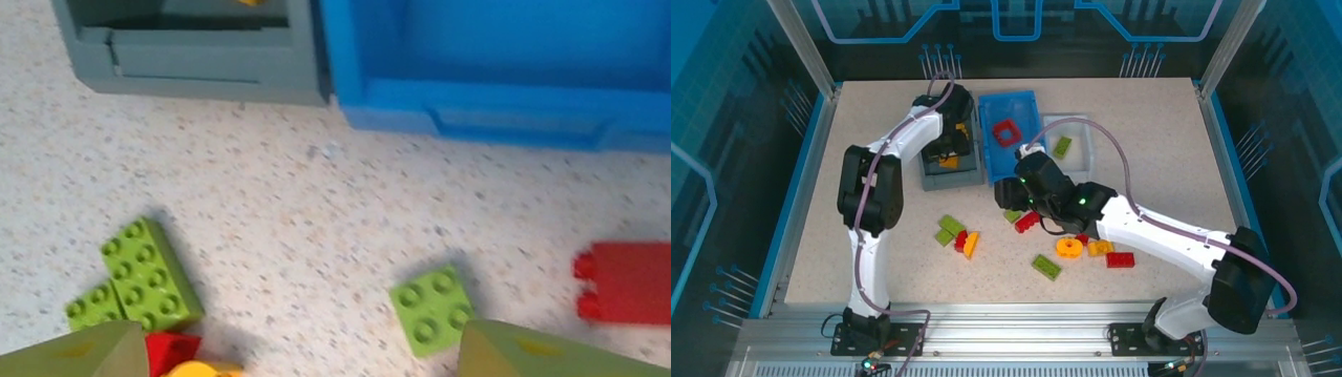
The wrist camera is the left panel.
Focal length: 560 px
Q1. my fingertips and the blue container at (377, 6), less than 8 cm apart?
A1. Nope

Q2. my fingertips and the green square lego at (433, 308), less than 7 cm apart?
A2. Nope

